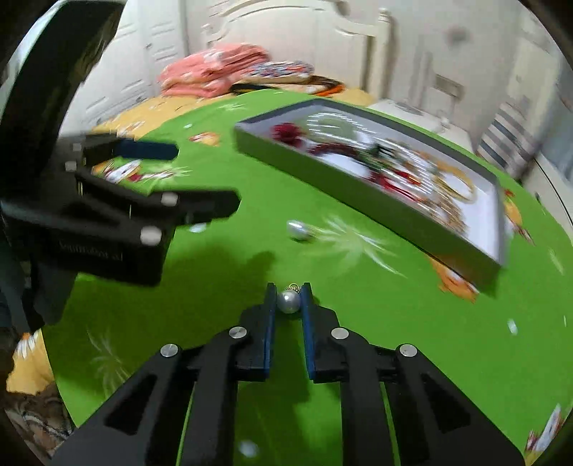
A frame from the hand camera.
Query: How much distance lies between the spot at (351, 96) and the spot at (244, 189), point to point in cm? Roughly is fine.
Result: Roughly 105 cm.
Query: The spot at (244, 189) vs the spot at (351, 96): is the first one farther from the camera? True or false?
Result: False.
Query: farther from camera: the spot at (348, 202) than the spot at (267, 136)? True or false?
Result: False.
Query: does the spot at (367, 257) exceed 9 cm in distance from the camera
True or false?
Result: True.
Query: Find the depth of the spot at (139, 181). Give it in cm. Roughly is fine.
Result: Roughly 22 cm.
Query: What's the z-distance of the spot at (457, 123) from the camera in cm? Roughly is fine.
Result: Roughly 81 cm.
